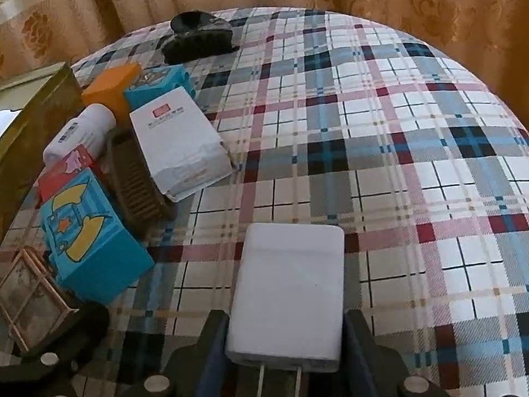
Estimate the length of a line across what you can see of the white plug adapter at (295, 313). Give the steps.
True span ≈ 3.7 cm
Opposite edges: (231, 309), (342, 317)
Span in the image = √((342 − 231)² + (317 − 309)²) = 111 px
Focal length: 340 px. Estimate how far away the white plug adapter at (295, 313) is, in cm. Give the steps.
Depth = focal length × true span / span in the image = 340 × 3.7 / 111 = 11.3 cm
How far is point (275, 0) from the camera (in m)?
0.346
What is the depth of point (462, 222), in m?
0.134
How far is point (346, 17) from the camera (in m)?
0.272
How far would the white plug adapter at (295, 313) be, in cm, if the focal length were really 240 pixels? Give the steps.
Depth = focal length × true span / span in the image = 240 × 3.7 / 111 = 8.0 cm
